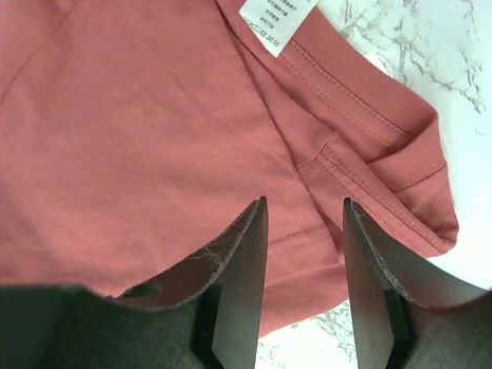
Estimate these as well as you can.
Are my finger tips less than 200 mm off from the pink cloth @ column 135, row 115?
Answer:
yep
